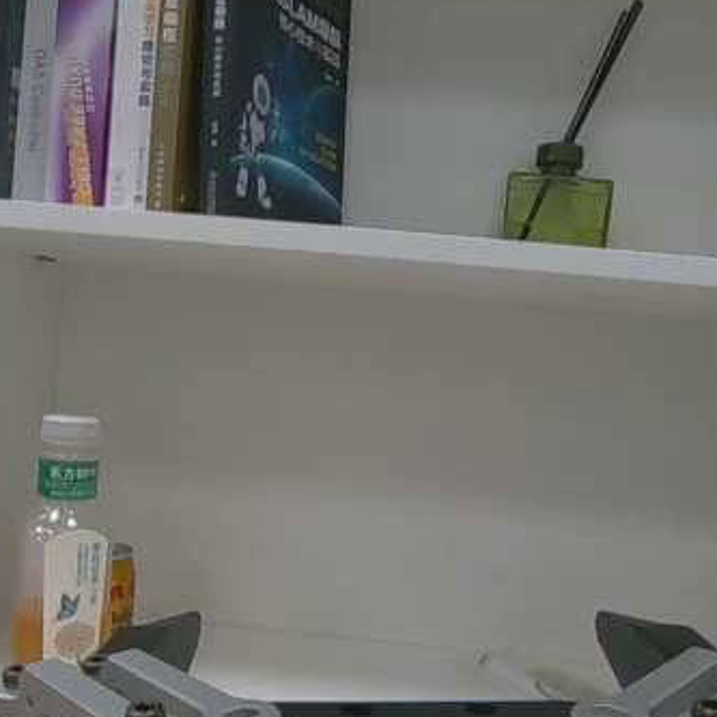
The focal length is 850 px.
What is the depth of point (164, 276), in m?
0.769
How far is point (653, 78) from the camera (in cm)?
73.6
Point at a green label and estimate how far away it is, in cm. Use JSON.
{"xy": [63, 481], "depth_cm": 57.7}
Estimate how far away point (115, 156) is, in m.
0.595
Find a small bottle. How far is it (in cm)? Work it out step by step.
Pixel: (575, 205)
Edge pixels: (509, 187), (612, 197)
Apparent span = √((612 - 509)² + (197 - 187)²) = 103 px
Physical span ≈ 8.5 cm
Distance = focal length · physical span / apparent span = 850 · 8.5 / 103 = 70.1 cm
